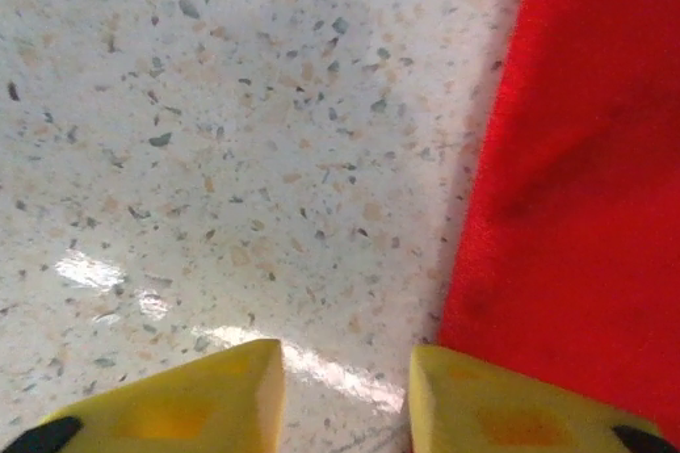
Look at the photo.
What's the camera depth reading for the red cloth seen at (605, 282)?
115 mm
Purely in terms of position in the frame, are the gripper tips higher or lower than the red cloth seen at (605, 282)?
lower
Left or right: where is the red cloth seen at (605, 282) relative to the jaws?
right
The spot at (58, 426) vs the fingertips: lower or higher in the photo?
lower
